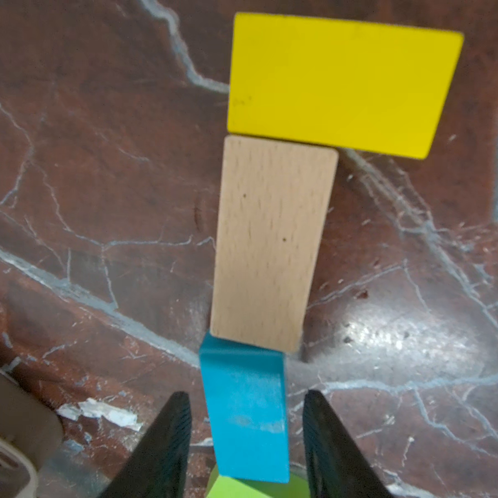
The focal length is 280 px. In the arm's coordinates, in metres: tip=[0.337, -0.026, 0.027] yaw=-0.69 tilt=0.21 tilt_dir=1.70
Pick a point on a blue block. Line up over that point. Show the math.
Blue block: at (244, 410)
Going straight down, the gripper lands at: (248, 399)
Gap right in the picture ~ -0.001 m
Gap up in the picture ~ -0.005 m
Picture right, in the arm's axes = (cos(yaw), sin(yaw)) = (cos(-0.69), sin(-0.69)) = (0.771, -0.637)
Picture up, in the arm's axes = (-sin(yaw), cos(yaw)) = (0.637, 0.771)
Move = gap right * picture right + gap up * picture up = -0.001 * (0.771, -0.637) + (-0.005) * (0.637, 0.771) = (-0.004, -0.003) m
New position = tip + move = (0.337, -0.026) + (-0.004, -0.003) = (0.333, -0.029) m
Length of the move = sqrt((-0.004)**2 + (-0.003)**2) = 0.005 m
Lined up before moving (within 0.02 m)? 0.005 < 0.02, so yes
